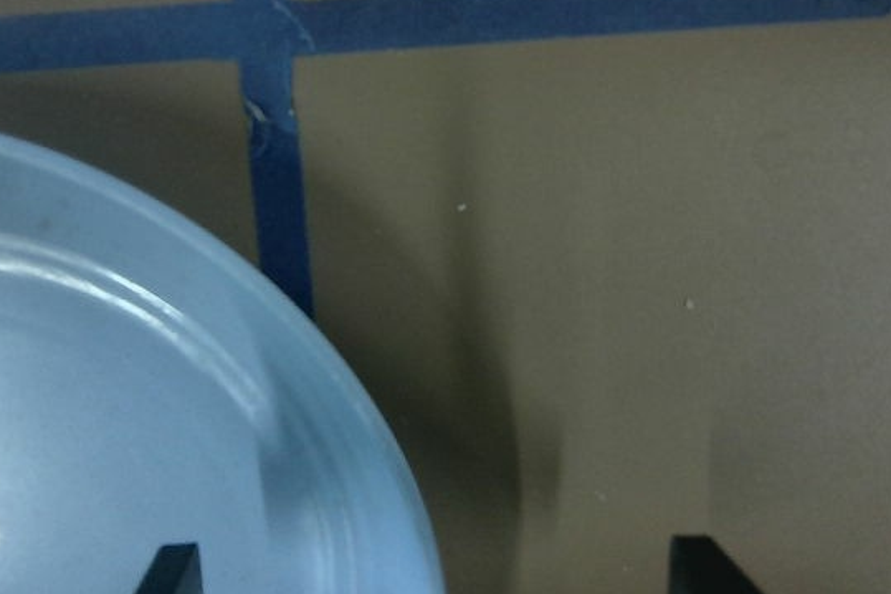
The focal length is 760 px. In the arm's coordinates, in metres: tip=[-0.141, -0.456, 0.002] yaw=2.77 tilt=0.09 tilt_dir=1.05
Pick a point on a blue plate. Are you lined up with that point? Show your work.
Blue plate: pixel (40, 429)
Where the gripper would land: (432, 561)
Error right in the picture ≈ -0.080 m
Error up in the picture ≈ 0.031 m
Picture right, in the arm's axes = (cos(yaw), sin(yaw)) = (cos(2.77), sin(2.77)) = (-0.932, 0.363)
Picture up, in the arm's axes = (-sin(yaw), cos(yaw)) = (-0.363, -0.932)
Move = error right × picture right + error up × picture up = -0.080 × (-0.932, 0.363) + 0.031 × (-0.363, -0.932) = (0.063, -0.058) m
Goal = tip + move = (-0.141, -0.456) + (0.063, -0.058) = (-0.078, -0.514) m
Length of the move = √(0.063² + (-0.058)²) = 0.086 m
Lined up (within 0.02 m)? 0.086 ≥ 0.02, so no
